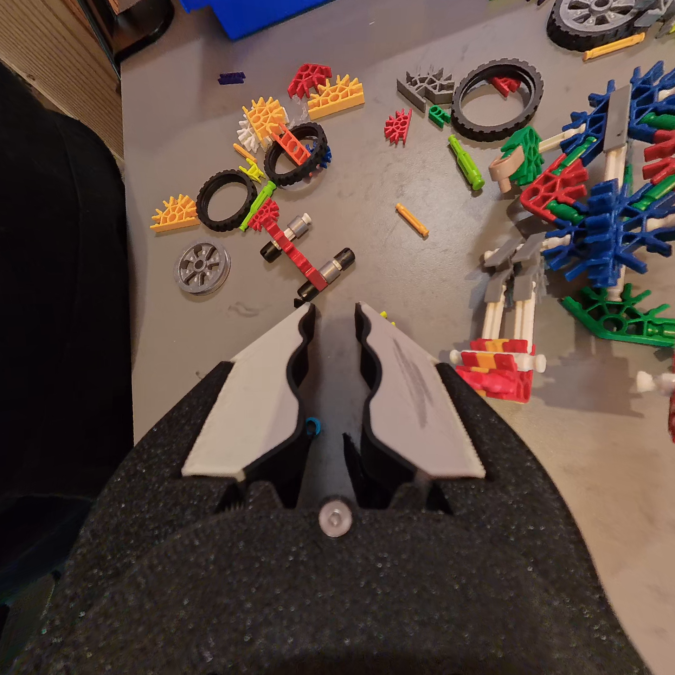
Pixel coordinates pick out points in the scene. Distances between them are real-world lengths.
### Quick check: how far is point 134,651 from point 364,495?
My estimate is 109mm.

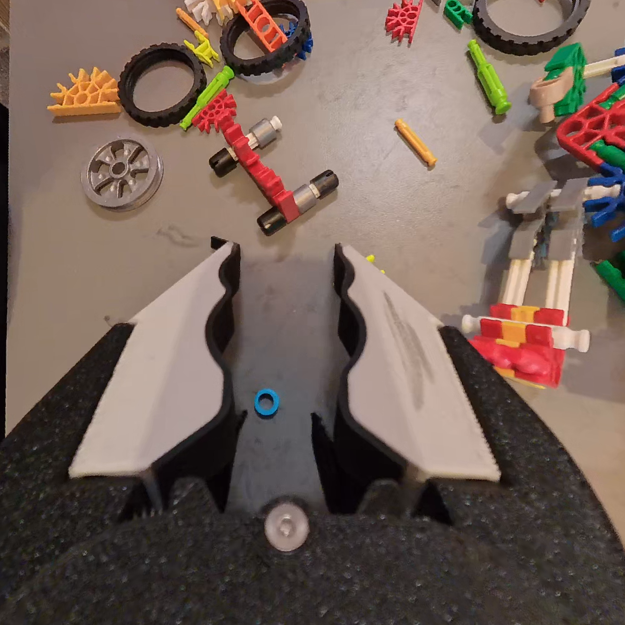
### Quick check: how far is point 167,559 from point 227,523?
My estimate is 8mm.

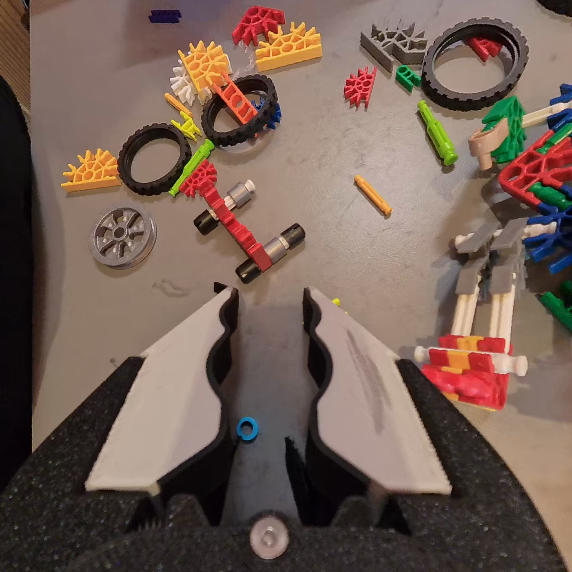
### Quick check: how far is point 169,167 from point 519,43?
My estimate is 184mm.

